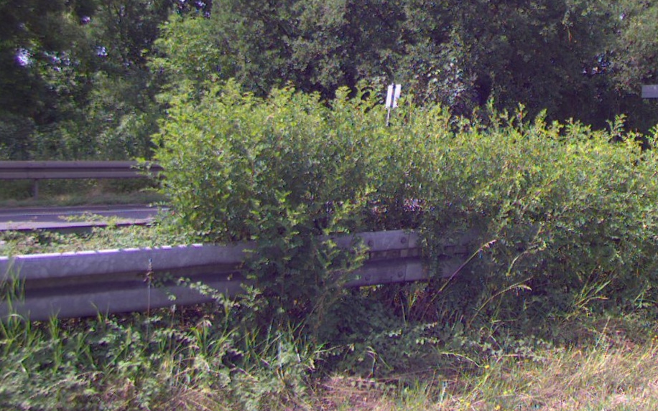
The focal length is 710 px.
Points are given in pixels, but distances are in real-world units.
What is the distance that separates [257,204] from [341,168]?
59cm

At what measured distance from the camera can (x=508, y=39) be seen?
23.4 m

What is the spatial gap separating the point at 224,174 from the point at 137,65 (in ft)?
106

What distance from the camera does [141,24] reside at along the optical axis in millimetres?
39594

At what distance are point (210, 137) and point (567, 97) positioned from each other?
2924 cm

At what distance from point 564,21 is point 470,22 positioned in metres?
2.97

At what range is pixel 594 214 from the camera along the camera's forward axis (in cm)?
466

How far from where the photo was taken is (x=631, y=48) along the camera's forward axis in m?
27.6

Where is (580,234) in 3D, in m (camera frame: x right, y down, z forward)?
(1.67, 0.19, 4.58)

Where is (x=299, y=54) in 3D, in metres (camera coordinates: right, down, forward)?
(-0.97, -4.91, 23.73)

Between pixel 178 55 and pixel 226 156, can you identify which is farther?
pixel 178 55

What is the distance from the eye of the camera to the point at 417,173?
429 centimetres

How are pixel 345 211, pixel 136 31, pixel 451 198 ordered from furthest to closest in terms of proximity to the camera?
pixel 136 31, pixel 451 198, pixel 345 211

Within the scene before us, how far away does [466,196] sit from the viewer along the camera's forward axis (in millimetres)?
4204

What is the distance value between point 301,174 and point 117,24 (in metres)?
38.2

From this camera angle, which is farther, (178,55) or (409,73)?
(178,55)

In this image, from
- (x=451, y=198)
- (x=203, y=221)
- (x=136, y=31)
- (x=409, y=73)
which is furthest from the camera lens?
(x=136, y=31)

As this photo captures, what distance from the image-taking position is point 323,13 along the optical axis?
826 inches

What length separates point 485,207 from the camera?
14.3 ft

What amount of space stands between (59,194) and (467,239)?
428 inches

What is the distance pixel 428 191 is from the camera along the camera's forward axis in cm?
415

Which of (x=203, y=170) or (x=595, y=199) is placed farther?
(x=595, y=199)

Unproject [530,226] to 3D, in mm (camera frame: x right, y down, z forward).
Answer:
(1222, 122, 4216)
